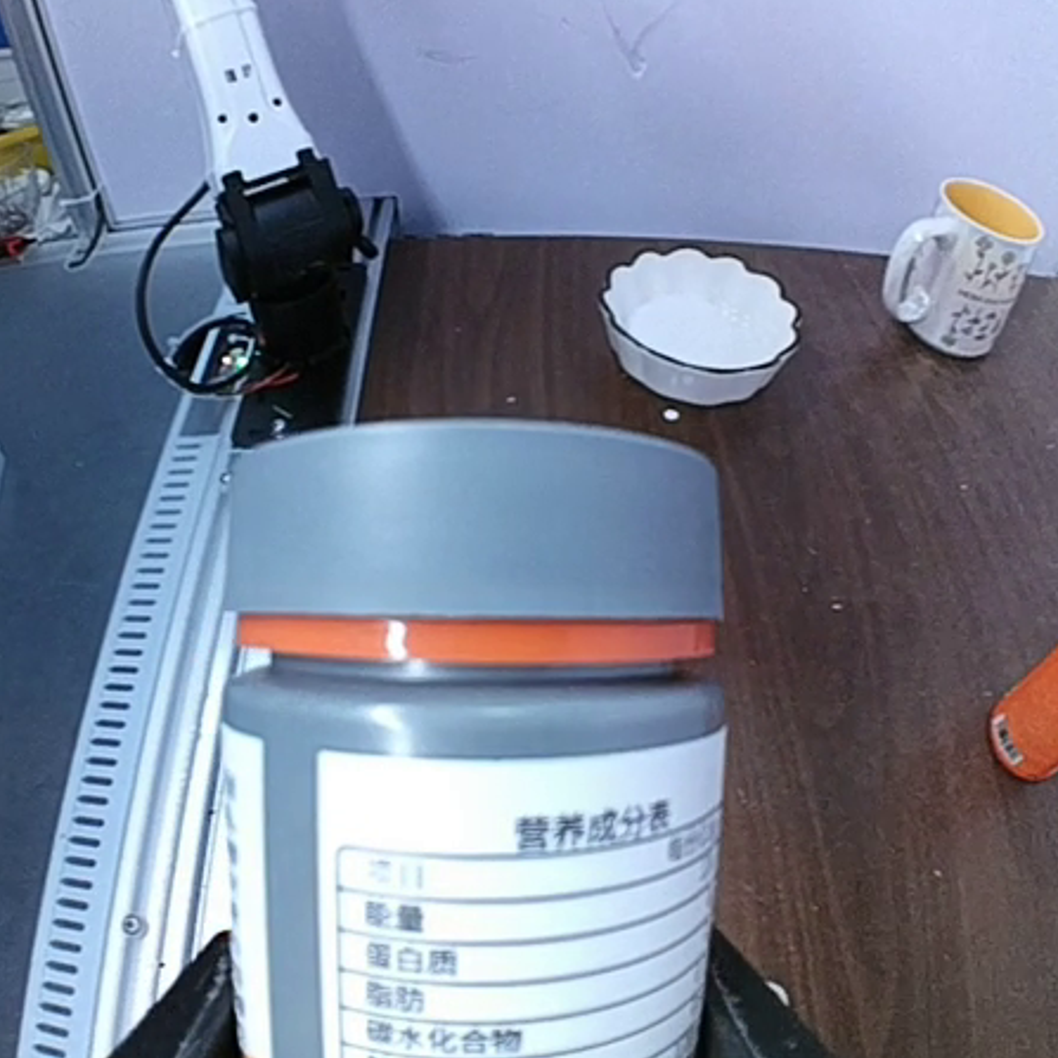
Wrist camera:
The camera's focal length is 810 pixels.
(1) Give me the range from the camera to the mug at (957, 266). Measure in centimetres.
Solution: I'd say 48.2 centimetres.
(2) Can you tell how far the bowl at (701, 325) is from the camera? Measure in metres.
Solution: Estimated at 0.537 metres.
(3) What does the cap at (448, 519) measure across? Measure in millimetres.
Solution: Maybe 15 millimetres.
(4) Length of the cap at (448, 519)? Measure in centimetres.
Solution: Roughly 4.4 centimetres at its longest.
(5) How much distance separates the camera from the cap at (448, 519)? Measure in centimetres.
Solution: That's 6.0 centimetres.
